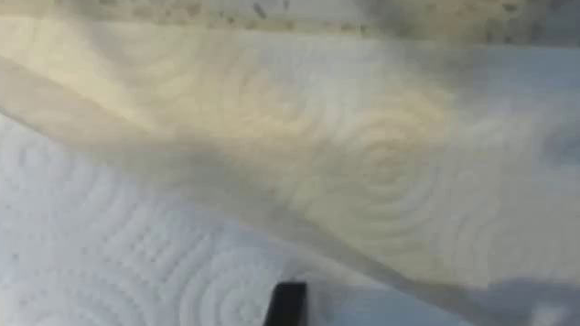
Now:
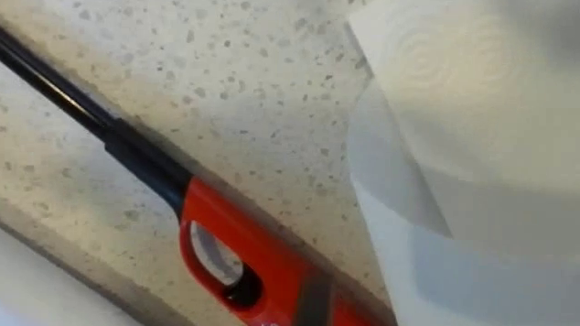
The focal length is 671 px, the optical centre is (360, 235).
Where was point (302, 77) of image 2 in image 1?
out of view
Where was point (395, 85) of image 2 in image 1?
out of view
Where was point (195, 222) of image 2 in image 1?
out of view
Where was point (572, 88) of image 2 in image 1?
out of view
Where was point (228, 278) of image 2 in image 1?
out of view
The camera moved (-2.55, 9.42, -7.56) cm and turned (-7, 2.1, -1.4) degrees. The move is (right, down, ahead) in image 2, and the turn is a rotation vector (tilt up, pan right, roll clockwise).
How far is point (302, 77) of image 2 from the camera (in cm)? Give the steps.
In image 1: out of view, so can't triangulate
Depth ≈ 27.0 cm
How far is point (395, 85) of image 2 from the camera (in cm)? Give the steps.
In image 1: out of view, so can't triangulate
Depth ≈ 27.3 cm
